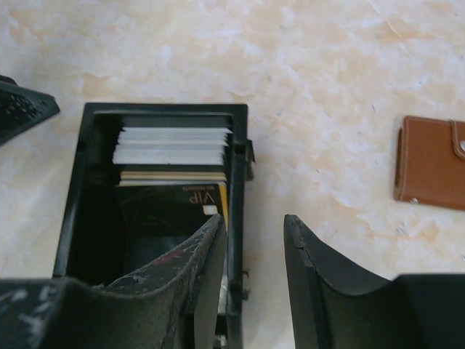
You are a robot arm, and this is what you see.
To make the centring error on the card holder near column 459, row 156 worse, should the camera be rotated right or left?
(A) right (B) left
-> (B) left
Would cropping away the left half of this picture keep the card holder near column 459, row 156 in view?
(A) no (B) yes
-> (B) yes
